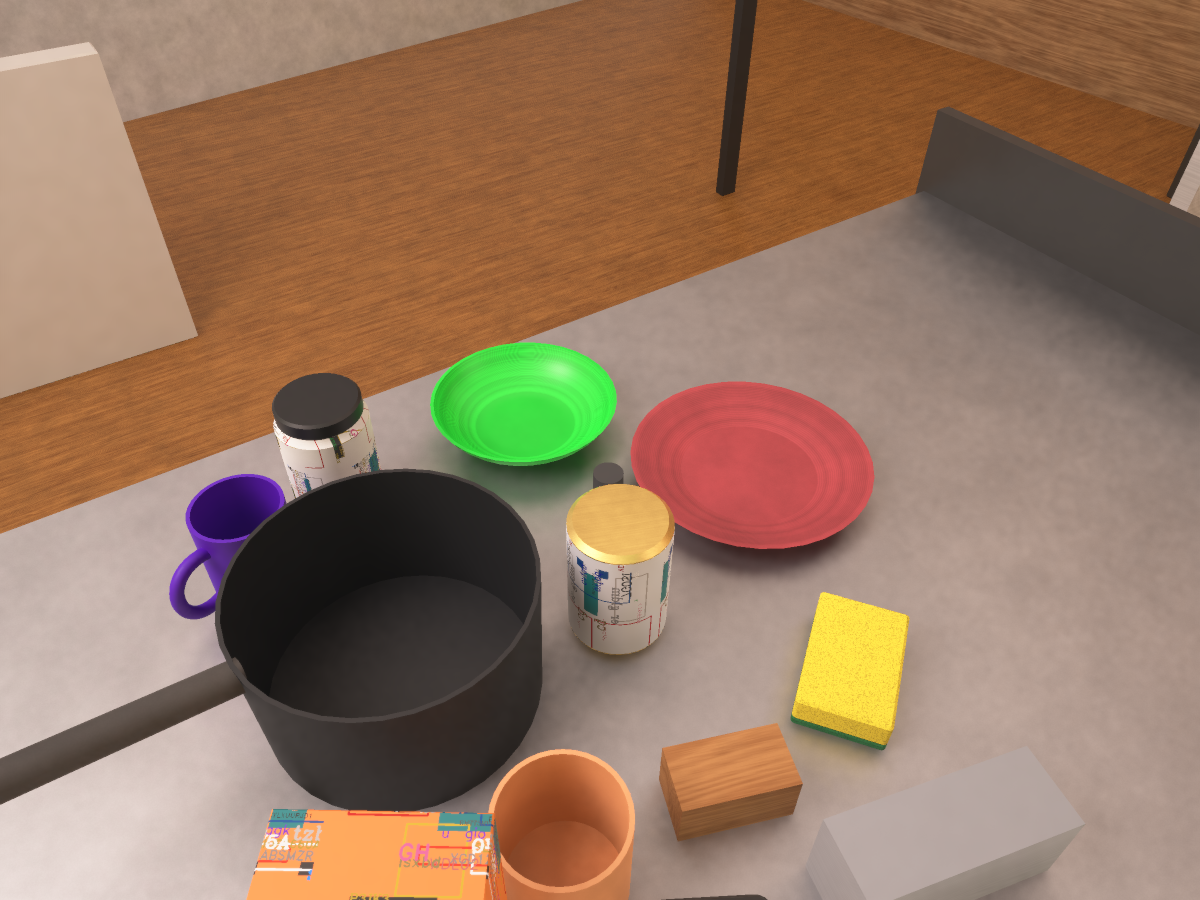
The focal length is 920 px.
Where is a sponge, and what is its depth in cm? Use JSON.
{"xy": [852, 671], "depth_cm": 63.2}
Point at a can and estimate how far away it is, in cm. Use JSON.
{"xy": [618, 567], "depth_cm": 60.2}
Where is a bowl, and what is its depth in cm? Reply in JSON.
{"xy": [523, 403], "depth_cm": 87.5}
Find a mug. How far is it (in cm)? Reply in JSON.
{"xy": [564, 828], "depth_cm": 57.5}
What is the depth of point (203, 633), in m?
0.68
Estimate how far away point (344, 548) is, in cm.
67.8
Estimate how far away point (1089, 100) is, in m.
3.45
